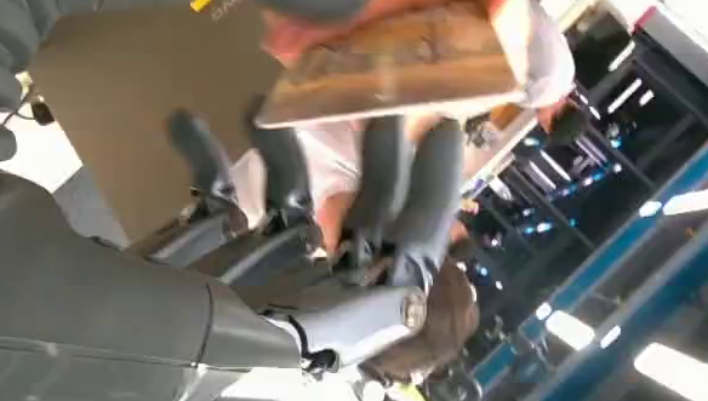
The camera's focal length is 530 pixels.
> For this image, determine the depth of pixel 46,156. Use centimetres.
60.8
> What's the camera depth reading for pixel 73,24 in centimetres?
44.9
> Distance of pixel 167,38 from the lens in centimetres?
41.6
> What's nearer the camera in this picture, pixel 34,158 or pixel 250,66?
pixel 250,66
